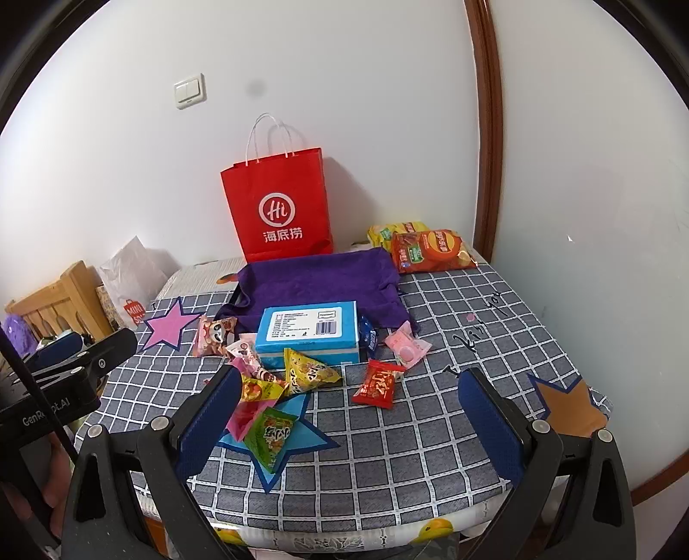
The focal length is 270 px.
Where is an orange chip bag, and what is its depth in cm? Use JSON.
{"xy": [439, 250], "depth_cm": 57.5}
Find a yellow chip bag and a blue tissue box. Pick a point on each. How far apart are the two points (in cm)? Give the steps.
Yellow chip bag: pixel (305, 372), depth ≈ 34.0 cm
Blue tissue box: pixel (321, 331), depth ≈ 38.4 cm
Difference in the image plane ≈ 5.3 cm
Depth difference = 38.4 − 34.0 = 4.4 cm
Total distance = √(difference in the image plane² + depth difference²) = √(5.3² + 4.4²) = 6.9 cm
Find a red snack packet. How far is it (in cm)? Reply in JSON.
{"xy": [377, 391], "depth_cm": 34.1}
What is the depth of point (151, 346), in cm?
45.3
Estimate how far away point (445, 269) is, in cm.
58.1
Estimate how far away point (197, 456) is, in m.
0.065
